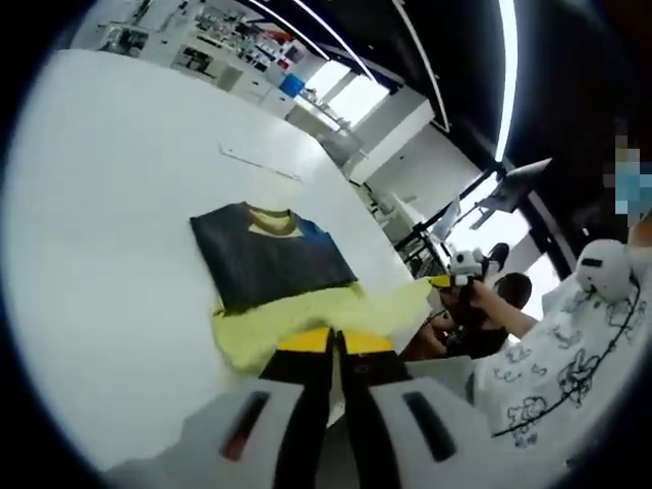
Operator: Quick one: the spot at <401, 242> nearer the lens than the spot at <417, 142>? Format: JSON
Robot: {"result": true}
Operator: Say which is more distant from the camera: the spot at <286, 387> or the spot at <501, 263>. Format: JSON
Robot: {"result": "spot at <501, 263>"}
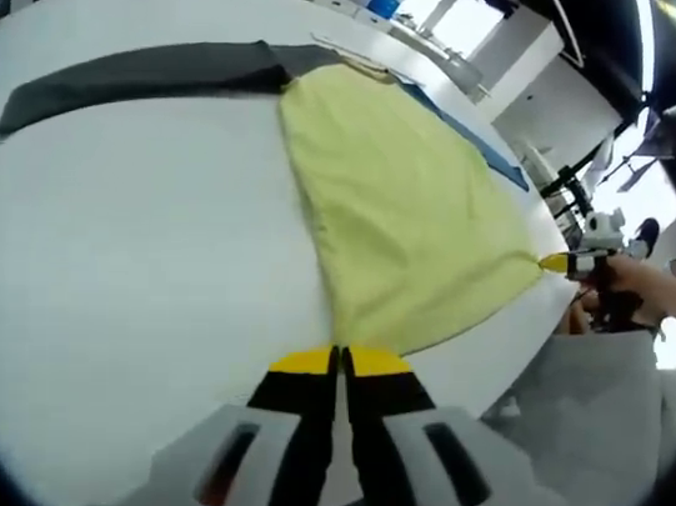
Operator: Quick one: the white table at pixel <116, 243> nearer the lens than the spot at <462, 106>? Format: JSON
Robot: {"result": true}
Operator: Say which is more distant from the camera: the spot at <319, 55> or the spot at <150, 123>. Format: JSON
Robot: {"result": "spot at <319, 55>"}
